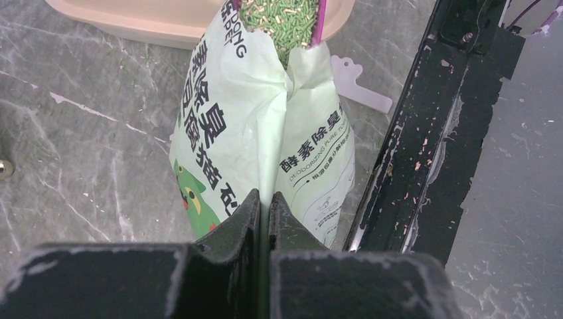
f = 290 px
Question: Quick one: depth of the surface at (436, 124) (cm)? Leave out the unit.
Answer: 37.4

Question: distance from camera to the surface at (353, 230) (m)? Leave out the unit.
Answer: 0.357

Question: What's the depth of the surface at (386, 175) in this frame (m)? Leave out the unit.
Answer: 0.367

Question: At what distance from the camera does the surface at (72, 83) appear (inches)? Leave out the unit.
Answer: 15.0

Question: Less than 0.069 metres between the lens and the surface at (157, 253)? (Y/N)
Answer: Y

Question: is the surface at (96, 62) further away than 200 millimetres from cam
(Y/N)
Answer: Y

